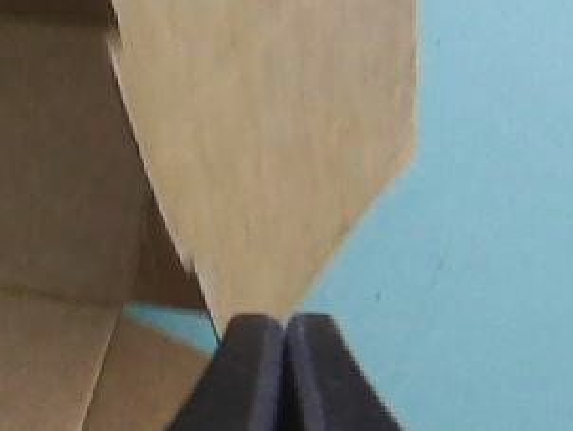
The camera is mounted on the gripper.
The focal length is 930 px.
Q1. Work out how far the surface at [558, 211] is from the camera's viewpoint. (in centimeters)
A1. 49.0 centimeters

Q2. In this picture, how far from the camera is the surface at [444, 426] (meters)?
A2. 0.416 meters

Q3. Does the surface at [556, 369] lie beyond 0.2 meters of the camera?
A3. Yes

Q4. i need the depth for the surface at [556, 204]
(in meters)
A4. 0.492 meters

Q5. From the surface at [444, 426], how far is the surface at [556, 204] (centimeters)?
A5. 14.2 centimeters

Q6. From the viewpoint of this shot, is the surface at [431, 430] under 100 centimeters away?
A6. Yes

